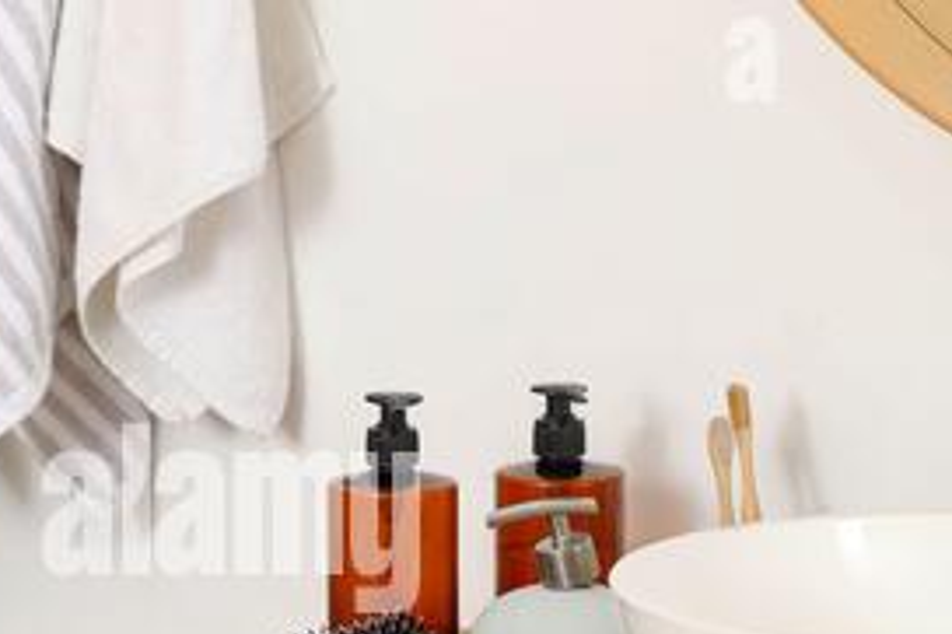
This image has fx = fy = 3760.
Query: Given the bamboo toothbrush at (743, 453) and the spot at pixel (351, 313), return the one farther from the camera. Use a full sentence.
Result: From the camera's viewpoint, the farther of the bamboo toothbrush at (743, 453) and the spot at pixel (351, 313) is the spot at pixel (351, 313).
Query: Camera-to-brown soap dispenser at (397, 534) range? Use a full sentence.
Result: The distance from the camera to the brown soap dispenser at (397, 534) comes out to 2.36 metres.
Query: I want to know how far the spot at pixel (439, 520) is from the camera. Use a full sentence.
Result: The camera is separated from the spot at pixel (439, 520) by 2.37 metres.
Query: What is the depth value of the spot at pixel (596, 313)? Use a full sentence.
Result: The camera sees the spot at pixel (596, 313) at a depth of 2.60 metres.
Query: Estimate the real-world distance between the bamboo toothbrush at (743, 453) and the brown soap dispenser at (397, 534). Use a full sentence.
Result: The straight-line distance between the bamboo toothbrush at (743, 453) and the brown soap dispenser at (397, 534) is 0.22 metres.
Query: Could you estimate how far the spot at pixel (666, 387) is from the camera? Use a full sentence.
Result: From the viewpoint of this photo, the spot at pixel (666, 387) is 2.57 metres away.
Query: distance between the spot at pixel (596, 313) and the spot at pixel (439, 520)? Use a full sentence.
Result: The spot at pixel (596, 313) and the spot at pixel (439, 520) are 0.30 metres apart.
